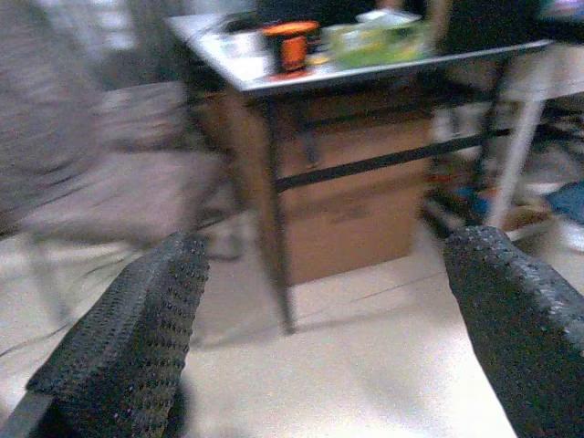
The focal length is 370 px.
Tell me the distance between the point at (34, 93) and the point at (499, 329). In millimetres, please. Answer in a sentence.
The point at (34, 93) and the point at (499, 329) sit about 1176 mm from each other.

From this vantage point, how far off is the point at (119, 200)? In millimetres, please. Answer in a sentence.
The photo places the point at (119, 200) at a depth of 860 mm.

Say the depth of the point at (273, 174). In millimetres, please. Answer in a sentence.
The photo places the point at (273, 174) at a depth of 767 mm.

